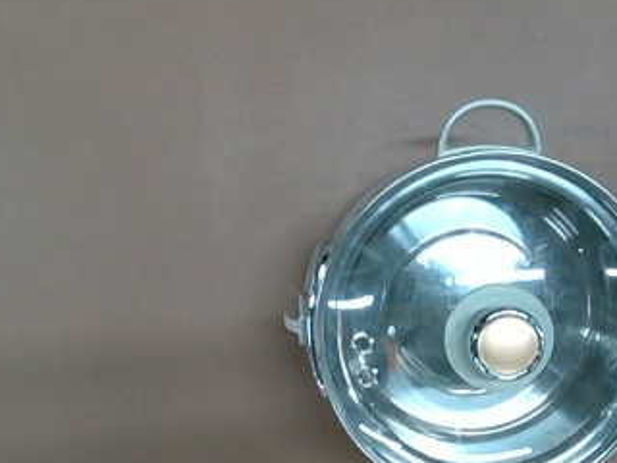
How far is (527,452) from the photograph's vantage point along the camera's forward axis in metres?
0.539

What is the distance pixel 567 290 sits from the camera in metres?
0.580

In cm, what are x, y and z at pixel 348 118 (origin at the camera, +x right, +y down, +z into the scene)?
(3.4, -9.3, 63.2)

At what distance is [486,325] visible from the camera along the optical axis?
45.6 centimetres

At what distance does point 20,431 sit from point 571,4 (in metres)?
0.590

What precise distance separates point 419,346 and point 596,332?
13.9 cm

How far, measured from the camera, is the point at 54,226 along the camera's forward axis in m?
0.646

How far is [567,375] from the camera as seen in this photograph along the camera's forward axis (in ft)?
1.866

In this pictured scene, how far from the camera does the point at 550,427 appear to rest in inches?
21.63

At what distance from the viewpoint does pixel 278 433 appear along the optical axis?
2.095ft

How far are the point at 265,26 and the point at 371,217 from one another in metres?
0.212

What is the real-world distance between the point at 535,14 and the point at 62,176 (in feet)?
1.366

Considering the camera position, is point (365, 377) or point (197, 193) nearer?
point (365, 377)

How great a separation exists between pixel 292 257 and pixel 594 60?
12.01 inches

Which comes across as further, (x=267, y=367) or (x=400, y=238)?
(x=267, y=367)

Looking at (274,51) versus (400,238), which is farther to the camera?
(274,51)

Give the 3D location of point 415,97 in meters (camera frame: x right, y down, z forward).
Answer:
(0.091, -0.112, 0.628)

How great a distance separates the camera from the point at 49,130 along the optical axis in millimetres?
645

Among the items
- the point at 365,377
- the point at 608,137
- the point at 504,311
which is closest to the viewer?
the point at 504,311

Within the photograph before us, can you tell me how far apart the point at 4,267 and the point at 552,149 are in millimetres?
471

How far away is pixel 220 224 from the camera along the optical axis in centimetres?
63.9

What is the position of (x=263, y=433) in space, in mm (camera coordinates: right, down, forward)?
(-38, 174, 639)

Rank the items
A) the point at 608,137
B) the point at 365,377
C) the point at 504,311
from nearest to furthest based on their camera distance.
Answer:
1. the point at 504,311
2. the point at 365,377
3. the point at 608,137
